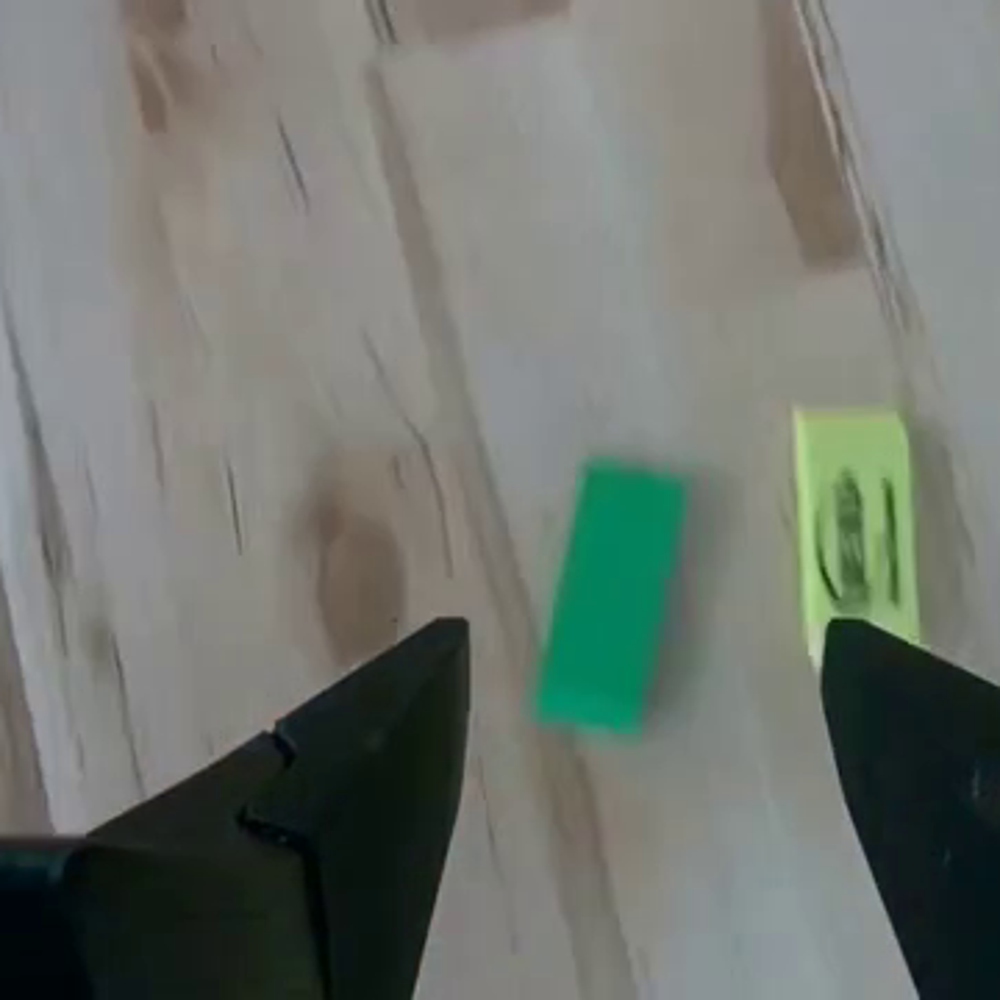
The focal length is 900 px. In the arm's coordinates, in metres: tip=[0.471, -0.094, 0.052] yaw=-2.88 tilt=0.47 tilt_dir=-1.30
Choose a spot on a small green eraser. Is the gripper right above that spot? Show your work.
Small green eraser: pixel (595, 670)
Where the gripper would land: (640, 649)
Gap right in the image ≈ -0.008 m
Gap up in the image ≈ -0.004 m
Image right, in the arm's axes = (cos(yaw), sin(yaw)) = (cos(-2.88), sin(-2.88)) = (-0.966, -0.259)
Image up, in the arm's axes = (-sin(yaw), cos(yaw)) = (0.259, -0.966)
Move = gap right × image right + gap up × image up = -0.008 × (-0.966, -0.259) + (-0.004) × (0.259, -0.966) = (0.007, 0.006) m
Target = tip + move = (0.471, -0.094) + (0.007, 0.006) = (0.478, -0.088) m
Distance to move = √(0.007² + 0.006²) = 0.009 m
Lined up (within 0.02 m)? 0.009 < 0.02, so yes
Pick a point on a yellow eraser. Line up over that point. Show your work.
Yellow eraser: pixel (856, 473)
Where the gripper would land: (640, 649)
Gap right in the image ≈ 0.042 m
Gap up in the image ≈ 0.033 m
Image right, in the arm's axes = (cos(yaw), sin(yaw)) = (cos(-2.88), sin(-2.88)) = (-0.966, -0.259)
Image up, in the arm's axes = (-sin(yaw), cos(yaw)) = (0.259, -0.966)
Move = gap right × image right + gap up × image up = 0.042 × (-0.966, -0.259) + 0.033 × (0.259, -0.966) = (-0.032, -0.043) m
Target = tip + move = (0.471, -0.094) + (-0.032, -0.043) = (0.439, -0.137) m
Distance to move = √((-0.032)² + (-0.043)²) = 0.054 m
Already lined up (within 0.02 m)? 0.054 ≥ 0.02, so no
